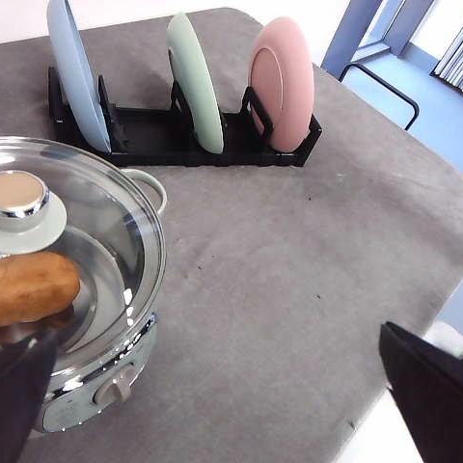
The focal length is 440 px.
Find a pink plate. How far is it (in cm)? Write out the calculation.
Location: (282, 68)
Opposite edges: (276, 19), (286, 151)
Span in the image = sqrt((286 - 276)^2 + (151 - 19)^2) = 132 px
Physical span: about 19.6 cm
Depth = focal length * physical span / span in the image = 440 * 19.6 / 132 = 65.3 cm
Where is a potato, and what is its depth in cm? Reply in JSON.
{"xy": [24, 286], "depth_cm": 37.7}
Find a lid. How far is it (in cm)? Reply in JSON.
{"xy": [112, 233], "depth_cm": 47.0}
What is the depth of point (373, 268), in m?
0.660
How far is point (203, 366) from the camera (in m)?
0.485
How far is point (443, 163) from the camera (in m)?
0.923
